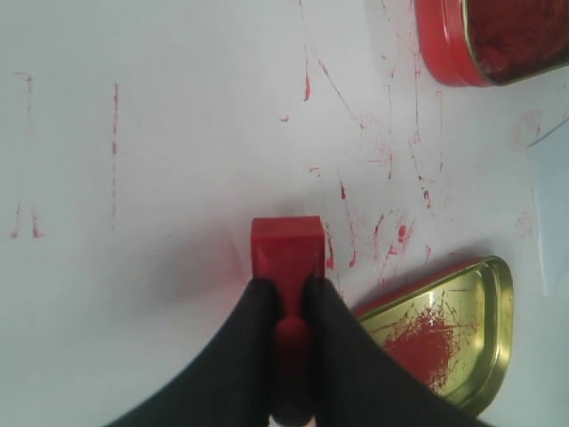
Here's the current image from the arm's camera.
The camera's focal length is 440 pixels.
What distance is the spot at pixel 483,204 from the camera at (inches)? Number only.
8.9
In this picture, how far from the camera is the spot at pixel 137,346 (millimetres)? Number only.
127
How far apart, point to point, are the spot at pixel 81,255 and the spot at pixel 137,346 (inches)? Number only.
1.2
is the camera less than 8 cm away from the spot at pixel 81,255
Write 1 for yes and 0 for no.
0
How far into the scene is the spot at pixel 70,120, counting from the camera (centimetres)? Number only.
11.2
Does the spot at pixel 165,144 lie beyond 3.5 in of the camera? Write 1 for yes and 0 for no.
1
